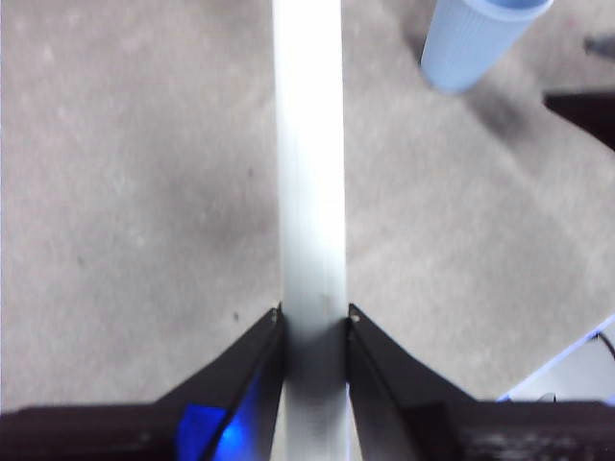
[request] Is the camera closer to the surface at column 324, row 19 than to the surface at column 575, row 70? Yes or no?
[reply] yes
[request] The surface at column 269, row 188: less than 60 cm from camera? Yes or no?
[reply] yes
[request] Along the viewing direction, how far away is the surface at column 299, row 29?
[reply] 11.3 cm
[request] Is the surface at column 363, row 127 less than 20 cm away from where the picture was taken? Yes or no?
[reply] no
